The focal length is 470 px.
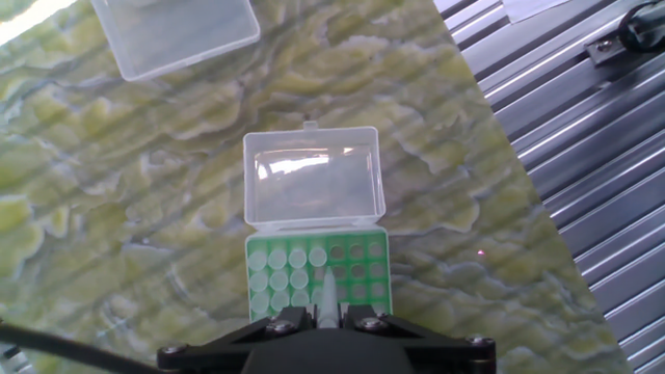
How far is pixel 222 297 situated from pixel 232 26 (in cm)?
30.7

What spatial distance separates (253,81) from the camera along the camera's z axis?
53.0 centimetres

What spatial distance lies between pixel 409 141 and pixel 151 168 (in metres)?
0.296

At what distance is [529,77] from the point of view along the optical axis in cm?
54.6

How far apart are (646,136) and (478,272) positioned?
0.256m

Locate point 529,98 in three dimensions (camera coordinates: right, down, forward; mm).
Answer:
(225, -98, 547)

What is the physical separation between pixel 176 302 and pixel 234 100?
0.241 m

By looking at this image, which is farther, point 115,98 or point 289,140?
point 115,98

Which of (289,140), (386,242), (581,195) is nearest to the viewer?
(386,242)

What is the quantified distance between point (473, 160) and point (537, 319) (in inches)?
8.02

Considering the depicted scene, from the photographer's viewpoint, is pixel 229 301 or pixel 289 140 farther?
pixel 229 301

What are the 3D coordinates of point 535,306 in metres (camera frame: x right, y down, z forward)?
(0.236, 0.147, 0.557)

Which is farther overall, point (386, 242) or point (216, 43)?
point (216, 43)

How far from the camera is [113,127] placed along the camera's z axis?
52.7cm

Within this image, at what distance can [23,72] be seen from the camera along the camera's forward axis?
0.520m

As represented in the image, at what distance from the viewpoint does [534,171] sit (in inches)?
21.72

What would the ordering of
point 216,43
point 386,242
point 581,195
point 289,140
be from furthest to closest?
point 581,195 > point 216,43 > point 289,140 > point 386,242

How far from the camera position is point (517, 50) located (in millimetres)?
544

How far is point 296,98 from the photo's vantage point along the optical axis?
53.3 centimetres

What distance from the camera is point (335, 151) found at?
0.537m

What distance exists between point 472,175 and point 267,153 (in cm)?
23.8

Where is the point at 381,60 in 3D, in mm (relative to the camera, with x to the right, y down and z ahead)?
(53, -139, 535)

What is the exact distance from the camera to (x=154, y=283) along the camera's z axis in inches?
21.20
